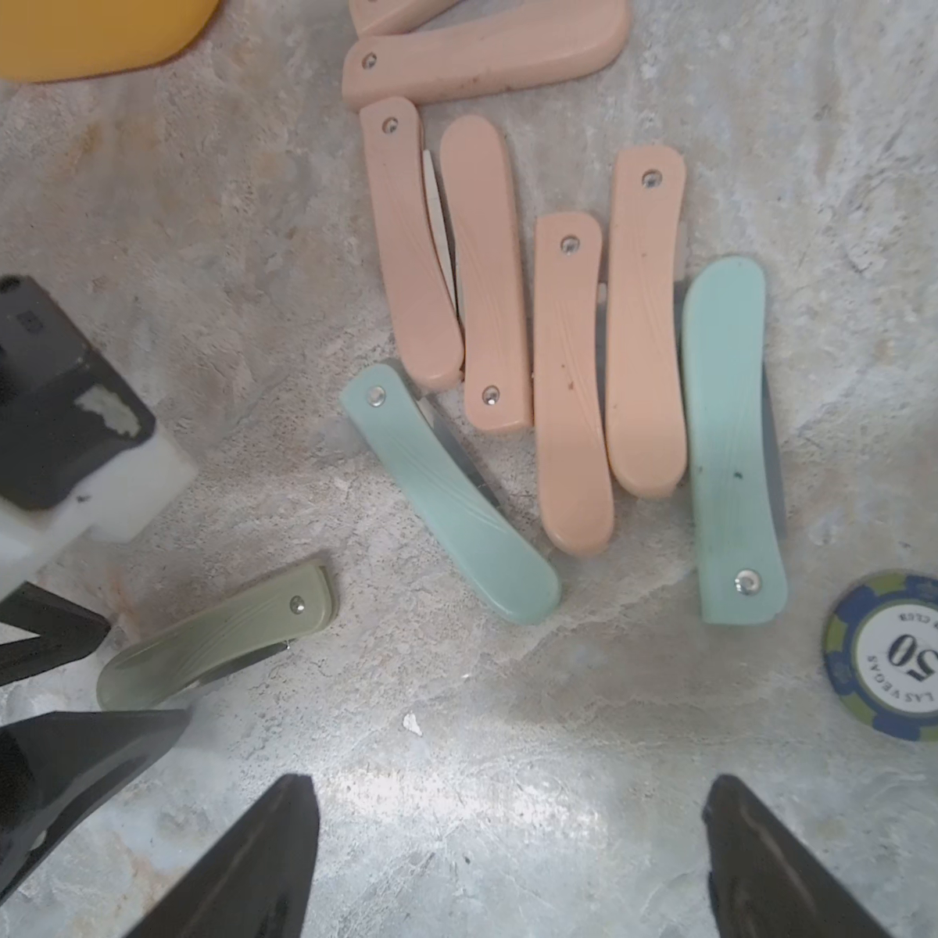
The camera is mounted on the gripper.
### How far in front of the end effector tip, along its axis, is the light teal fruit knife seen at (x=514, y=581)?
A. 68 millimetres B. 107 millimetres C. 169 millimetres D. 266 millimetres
A. 68 millimetres

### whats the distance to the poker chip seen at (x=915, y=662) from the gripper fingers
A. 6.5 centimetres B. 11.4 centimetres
B. 11.4 centimetres

